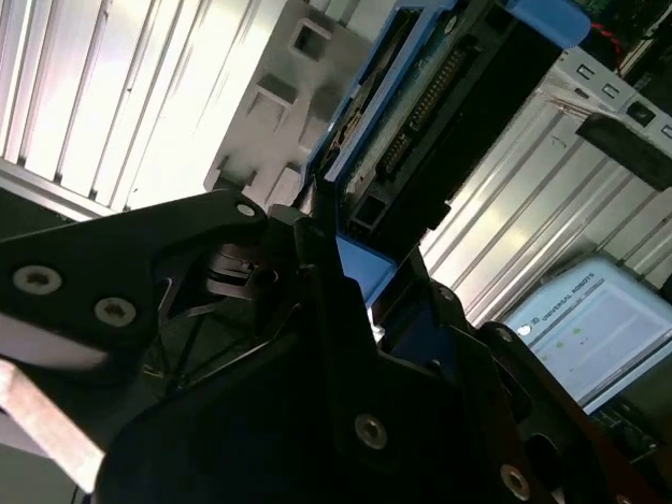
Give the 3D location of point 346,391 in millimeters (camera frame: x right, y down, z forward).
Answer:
(2, 23, 69)

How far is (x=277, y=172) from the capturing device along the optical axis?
463 mm

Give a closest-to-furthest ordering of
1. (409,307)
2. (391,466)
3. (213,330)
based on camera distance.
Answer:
(391,466) → (409,307) → (213,330)

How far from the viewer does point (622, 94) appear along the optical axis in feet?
0.88

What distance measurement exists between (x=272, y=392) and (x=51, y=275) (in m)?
0.04

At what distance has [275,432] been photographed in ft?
0.21

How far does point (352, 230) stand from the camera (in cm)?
12.7

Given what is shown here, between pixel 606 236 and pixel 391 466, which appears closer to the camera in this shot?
pixel 391 466

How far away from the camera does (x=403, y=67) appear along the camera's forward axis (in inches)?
5.40

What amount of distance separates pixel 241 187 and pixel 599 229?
0.43 metres

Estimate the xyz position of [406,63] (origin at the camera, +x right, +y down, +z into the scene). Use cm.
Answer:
(2.3, -6.0, 13.6)

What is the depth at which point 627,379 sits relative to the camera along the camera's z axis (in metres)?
0.60

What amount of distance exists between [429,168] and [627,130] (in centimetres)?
26.1

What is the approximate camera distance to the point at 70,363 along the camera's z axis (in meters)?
0.06

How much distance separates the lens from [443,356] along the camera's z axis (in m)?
0.10

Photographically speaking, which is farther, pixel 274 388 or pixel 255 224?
pixel 255 224

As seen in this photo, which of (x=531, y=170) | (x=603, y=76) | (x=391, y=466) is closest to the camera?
(x=391, y=466)

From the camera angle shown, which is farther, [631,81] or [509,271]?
[509,271]

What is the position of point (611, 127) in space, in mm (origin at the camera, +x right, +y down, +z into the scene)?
(196, -89, 302)

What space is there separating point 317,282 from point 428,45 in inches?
3.30

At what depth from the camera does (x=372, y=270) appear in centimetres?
12.2

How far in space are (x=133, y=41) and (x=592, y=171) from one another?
50.3cm
